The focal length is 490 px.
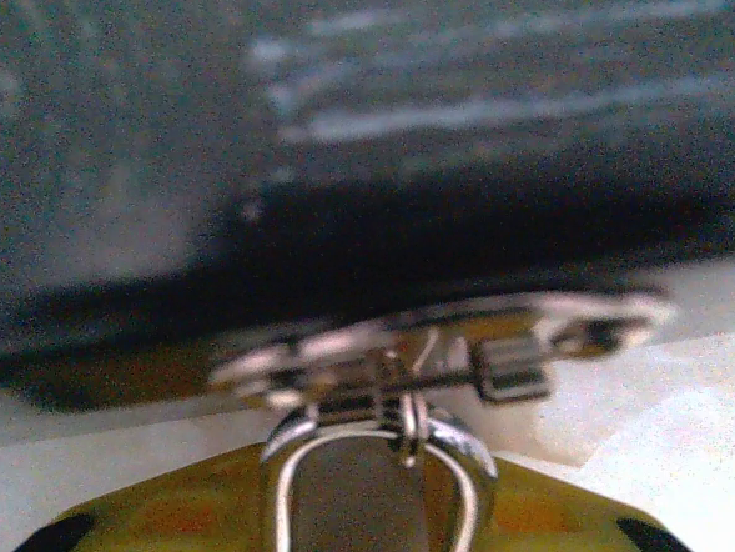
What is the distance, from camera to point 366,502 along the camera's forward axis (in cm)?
9.3

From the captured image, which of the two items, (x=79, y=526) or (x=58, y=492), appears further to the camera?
(x=58, y=492)

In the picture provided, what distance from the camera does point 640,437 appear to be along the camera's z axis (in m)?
0.099

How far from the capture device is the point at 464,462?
77mm

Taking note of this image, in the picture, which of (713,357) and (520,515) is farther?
(713,357)

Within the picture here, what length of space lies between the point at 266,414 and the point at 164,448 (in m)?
0.021

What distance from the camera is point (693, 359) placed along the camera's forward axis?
0.104m

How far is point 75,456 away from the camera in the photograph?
94mm

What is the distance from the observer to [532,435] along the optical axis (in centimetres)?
9.9

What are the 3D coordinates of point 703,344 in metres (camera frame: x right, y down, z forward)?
(0.071, 0.014, 0.105)

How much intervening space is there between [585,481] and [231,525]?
0.070 m

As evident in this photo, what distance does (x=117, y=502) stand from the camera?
66 millimetres

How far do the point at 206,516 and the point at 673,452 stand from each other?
0.089 m

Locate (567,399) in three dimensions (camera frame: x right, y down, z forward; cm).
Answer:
(4.1, 2.5, 10.1)

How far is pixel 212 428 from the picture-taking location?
0.096 m

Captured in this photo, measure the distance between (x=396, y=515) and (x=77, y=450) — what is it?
6.4 cm

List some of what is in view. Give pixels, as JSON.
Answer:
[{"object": "padlock", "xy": [433, 345]}]

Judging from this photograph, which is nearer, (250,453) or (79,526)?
(79,526)
